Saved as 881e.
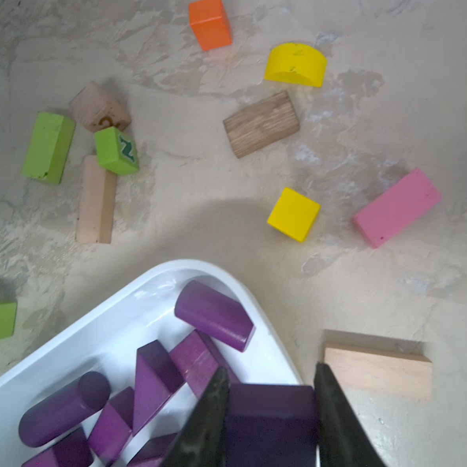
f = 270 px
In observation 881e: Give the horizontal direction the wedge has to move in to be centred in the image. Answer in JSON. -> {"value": "right"}
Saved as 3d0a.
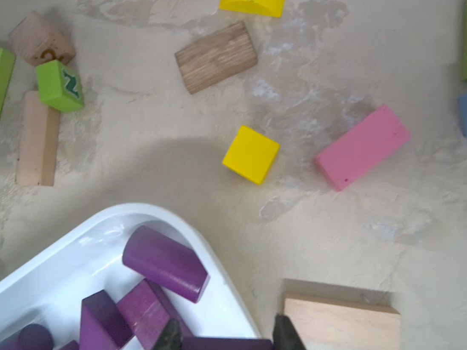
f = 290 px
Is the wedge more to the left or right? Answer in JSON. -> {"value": "left"}
